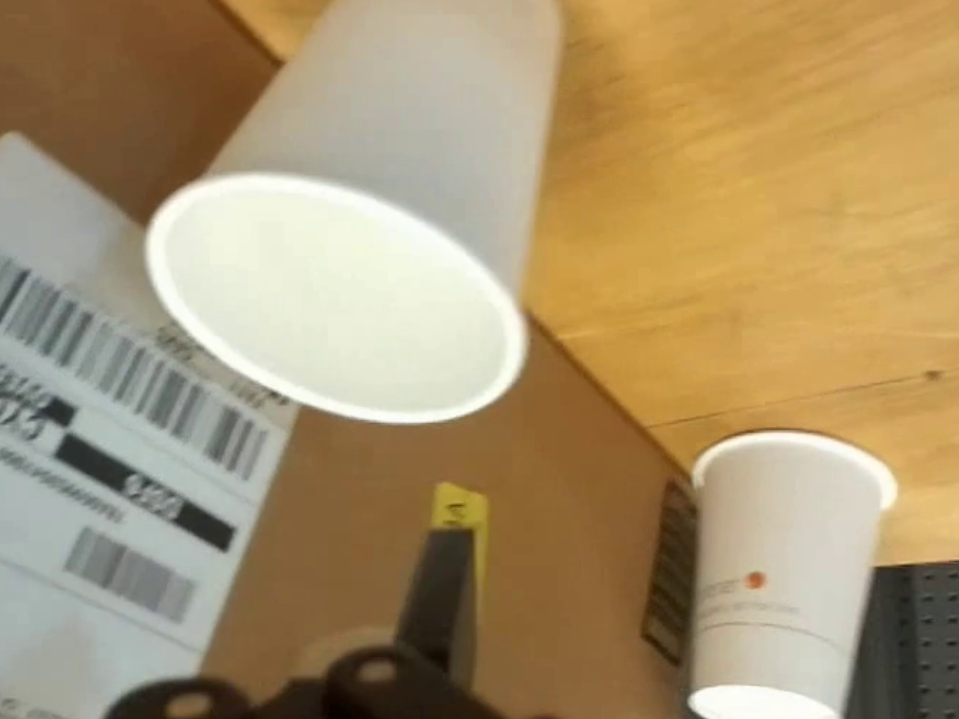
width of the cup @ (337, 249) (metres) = 0.073
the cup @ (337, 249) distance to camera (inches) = 10.9
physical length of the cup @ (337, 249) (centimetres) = 12.5
